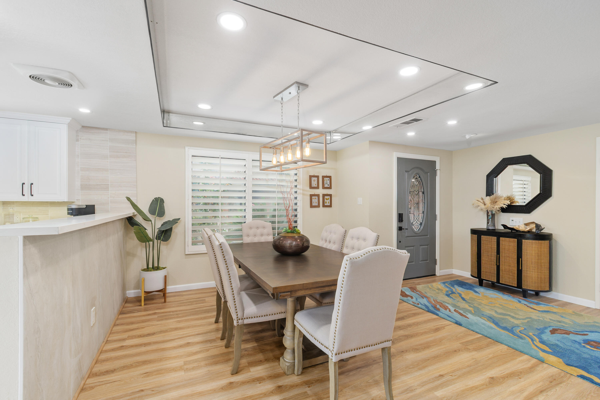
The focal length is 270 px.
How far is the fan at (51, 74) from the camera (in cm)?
212.3
